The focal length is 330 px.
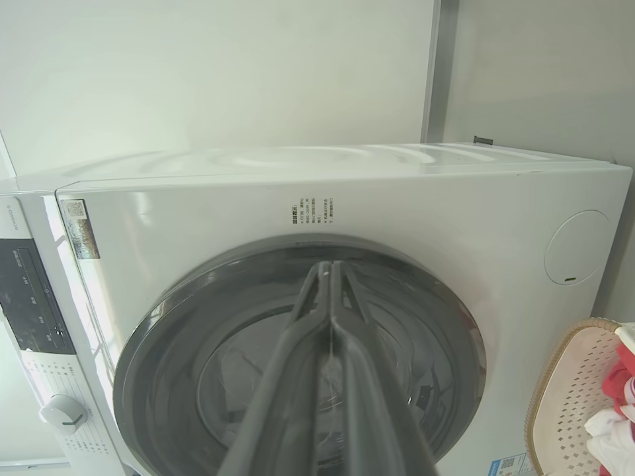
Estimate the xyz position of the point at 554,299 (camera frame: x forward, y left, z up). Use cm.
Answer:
(45.1, -35.5, -9.2)

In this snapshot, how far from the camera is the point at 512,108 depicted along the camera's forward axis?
0.71 m

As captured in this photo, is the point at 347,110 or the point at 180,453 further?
the point at 347,110

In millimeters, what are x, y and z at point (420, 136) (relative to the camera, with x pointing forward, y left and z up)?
(1018, -320, 316)

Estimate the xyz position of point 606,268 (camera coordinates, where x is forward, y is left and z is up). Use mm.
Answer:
(474, -462, -47)

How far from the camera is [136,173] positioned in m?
0.47

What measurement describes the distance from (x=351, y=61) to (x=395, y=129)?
0.740 ft

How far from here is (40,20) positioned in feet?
2.77

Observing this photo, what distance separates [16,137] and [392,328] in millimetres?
1106

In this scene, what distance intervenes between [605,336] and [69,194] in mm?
654

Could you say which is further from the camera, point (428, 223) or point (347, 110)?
point (347, 110)

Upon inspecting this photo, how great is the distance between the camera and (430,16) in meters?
0.91

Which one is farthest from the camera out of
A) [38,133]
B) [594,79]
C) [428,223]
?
[38,133]

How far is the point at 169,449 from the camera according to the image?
0.45 meters

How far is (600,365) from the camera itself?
386 millimetres

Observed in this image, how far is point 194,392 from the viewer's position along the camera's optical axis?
455mm

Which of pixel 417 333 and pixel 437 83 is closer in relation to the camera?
pixel 417 333

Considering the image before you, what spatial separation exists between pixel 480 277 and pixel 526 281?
0.07 meters

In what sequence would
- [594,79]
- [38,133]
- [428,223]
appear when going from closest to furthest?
1. [428,223]
2. [594,79]
3. [38,133]

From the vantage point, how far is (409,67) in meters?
0.95

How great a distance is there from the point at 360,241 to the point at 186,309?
0.22m

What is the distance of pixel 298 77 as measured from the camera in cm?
94.1

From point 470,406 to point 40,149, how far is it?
1.20m
